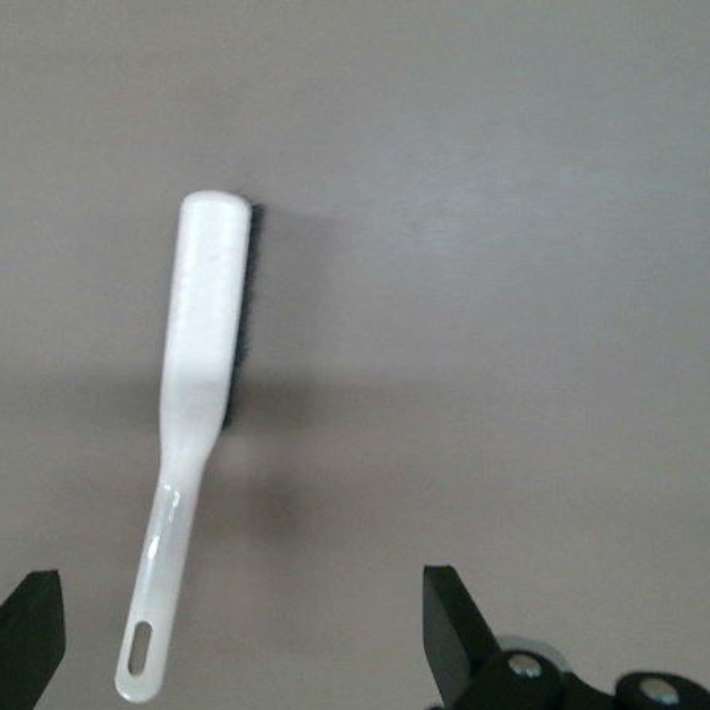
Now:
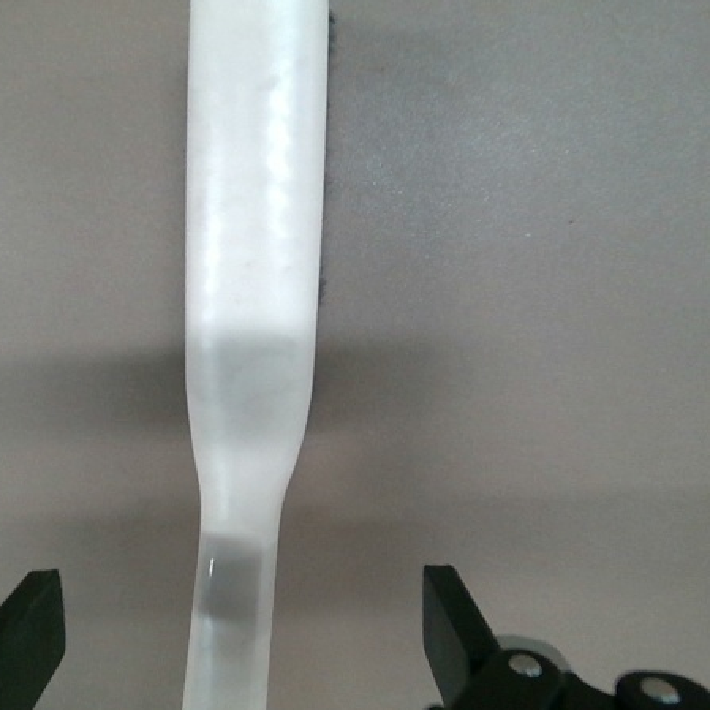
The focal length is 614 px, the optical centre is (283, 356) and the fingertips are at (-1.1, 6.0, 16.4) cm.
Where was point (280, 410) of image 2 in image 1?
[206, 418]
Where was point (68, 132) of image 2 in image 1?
[111, 246]
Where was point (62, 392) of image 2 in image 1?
[88, 396]
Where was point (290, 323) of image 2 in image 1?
[220, 371]
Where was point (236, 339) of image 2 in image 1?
[188, 378]
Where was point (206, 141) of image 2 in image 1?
[181, 280]
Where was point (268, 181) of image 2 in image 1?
[212, 304]
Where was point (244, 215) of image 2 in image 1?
[198, 319]
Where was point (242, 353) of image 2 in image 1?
[190, 386]
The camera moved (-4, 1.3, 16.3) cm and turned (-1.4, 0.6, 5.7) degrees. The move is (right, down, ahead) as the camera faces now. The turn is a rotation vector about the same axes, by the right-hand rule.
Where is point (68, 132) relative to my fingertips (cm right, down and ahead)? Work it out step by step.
Match in image 1: (111, 246)
Lens distortion: small
With the camera's turn undone = (111, 246) rotated by (1.4, -0.6, -5.7) degrees = (92, 248)
Disparity in y = 248 − 132 = 116 px
Pixels from centre = 248 − 356 = -108 px
Depth = (focal length × move down − pixels from centre × move ahead) ÷ disparity = (614 × 1.3 − (-108) × 16.3) ÷ 116 = (798.2 − (-1760.4)) ÷ 116 = 2558.6 ÷ 116 = 22.1 cm
Right of the camera ≈ -7.8 cm
Down from the camera ≈ -8.2 cm
Offset = (right, down, depth) − fingertips = (-7.8, -8.2, 22.1) − (-1.1, 6.0, 16.4) = (-6.7, -14.2, 5.7) cm
Is that point where the fingertips would close? no
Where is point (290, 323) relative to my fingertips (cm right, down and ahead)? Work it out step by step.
Match in image 1: (220, 371)
Lens distortion: small
With the camera's turn undone = (220, 371) rotated by (1.4, -0.6, -5.7) degrees = (215, 363)
Disparity in x = 215 − 290 = -75 px
Pixels from centre = 215 − 283 = -68 px
Depth = (focal length × move right − pixels from centre × move ahead) ÷ disparity = (614 × (-4) − (-68) × 16.3) ÷ (-75) = (-2456 − (-1108.4)) ÷ (-75) = -1347.6 ÷ (-75) = 18.0 cm
Right of the camera = (x − centre x) × depth ÷ focal length = (290 − 283) × 18.0 ÷ 614 = 0.2 cm
Down from the camera = (y − centre y) × depth ÷ focal length = (323 − 356) × 18.0 ÷ 614 = -1.0 cm
Offset = (right, down, depth) − fingertips = (0.2, -1.0, 18.0) − (-1.1, 6.0, 16.4) = (1.3, -7.0, 1.6) cm
Is that point where the fingertips would close? no
